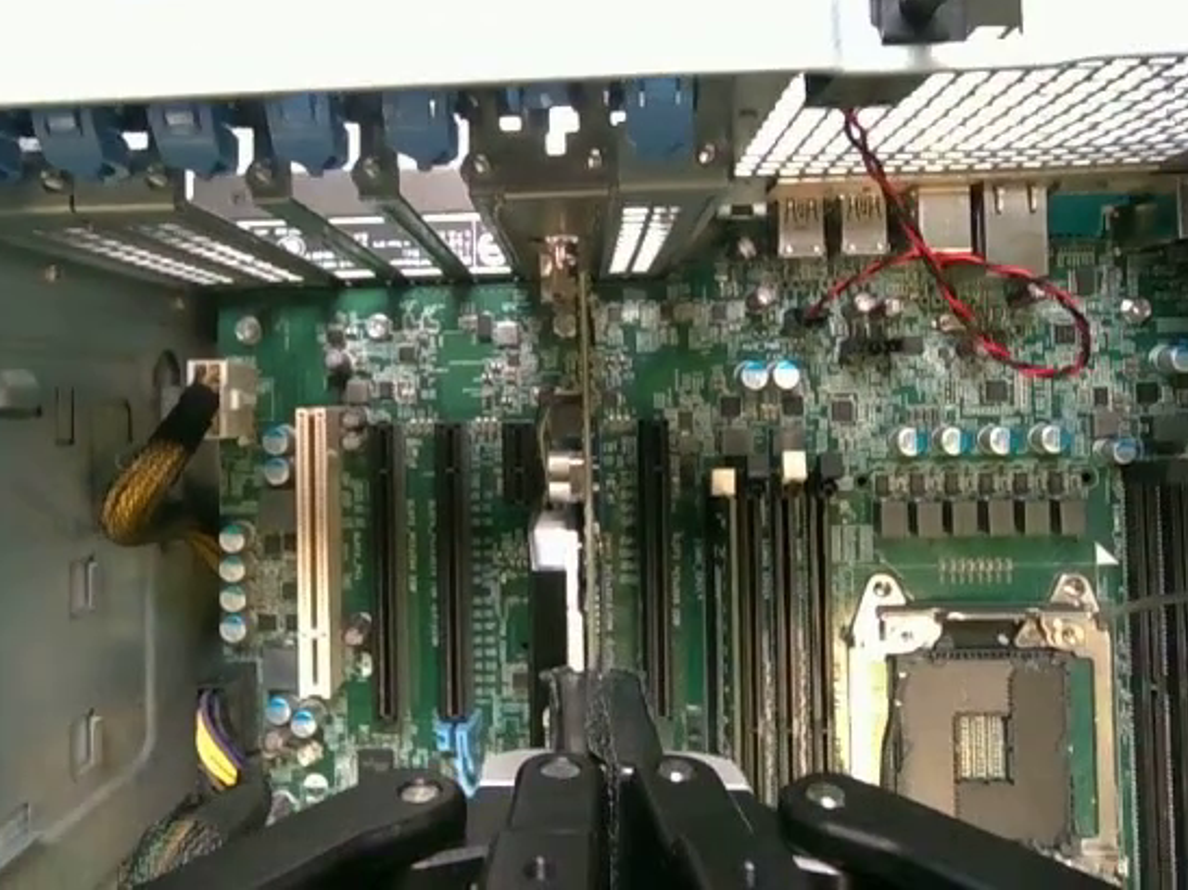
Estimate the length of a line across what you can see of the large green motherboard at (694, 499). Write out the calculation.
True size ~ 28.6 cm
Opposite edges: (224, 454), (1165, 545)
Size in pixels = sqrt((1165 - 224)**2 + (545 - 454)**2) = 945 px
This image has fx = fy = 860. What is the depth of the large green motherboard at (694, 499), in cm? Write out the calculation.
Depth = focal length * true size / size in pixels = 860 * 28.6 / 945 = 26.0 cm
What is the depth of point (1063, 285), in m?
0.26
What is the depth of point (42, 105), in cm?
12.0
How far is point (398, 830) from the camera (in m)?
0.09
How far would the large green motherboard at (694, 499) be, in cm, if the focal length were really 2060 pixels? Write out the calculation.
Depth = focal length * true size / size in pixels = 2060 * 28.6 / 945 = 62.3 cm
